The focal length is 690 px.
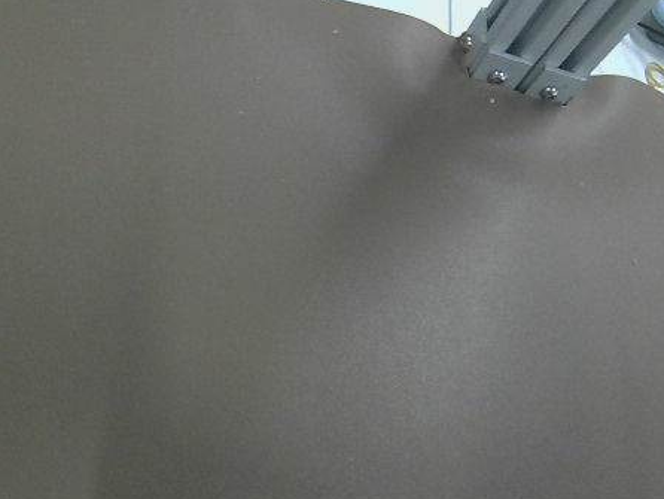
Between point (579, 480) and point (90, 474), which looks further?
point (579, 480)

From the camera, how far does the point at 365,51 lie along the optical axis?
0.378 metres

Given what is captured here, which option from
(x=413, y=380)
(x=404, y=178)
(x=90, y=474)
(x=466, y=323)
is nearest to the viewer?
(x=90, y=474)

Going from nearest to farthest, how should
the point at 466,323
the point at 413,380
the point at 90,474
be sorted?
1. the point at 90,474
2. the point at 413,380
3. the point at 466,323

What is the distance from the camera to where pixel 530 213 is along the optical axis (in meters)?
0.363

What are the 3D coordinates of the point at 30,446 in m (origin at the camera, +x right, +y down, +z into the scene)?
(-0.108, 0.070, 0.247)

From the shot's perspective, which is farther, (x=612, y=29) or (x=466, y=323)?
(x=612, y=29)

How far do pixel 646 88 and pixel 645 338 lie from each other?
171mm

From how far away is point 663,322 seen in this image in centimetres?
35.8

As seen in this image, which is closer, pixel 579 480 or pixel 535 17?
pixel 579 480

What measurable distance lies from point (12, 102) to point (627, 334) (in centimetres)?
31.0

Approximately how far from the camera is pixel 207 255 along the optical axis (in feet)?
0.982

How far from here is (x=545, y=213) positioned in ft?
1.202

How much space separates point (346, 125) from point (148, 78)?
0.319ft

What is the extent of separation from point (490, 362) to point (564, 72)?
0.556ft

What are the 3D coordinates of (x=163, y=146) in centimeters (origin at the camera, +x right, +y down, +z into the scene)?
(-7.6, -4.6, 31.6)

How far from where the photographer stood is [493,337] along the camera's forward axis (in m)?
0.323

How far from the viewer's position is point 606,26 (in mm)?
352

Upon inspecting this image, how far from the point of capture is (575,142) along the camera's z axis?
396mm

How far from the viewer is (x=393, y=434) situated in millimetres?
288

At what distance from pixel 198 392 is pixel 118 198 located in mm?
91

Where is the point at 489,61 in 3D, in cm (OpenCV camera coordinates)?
(8.4, -10.0, 37.5)

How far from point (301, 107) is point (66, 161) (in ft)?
0.376
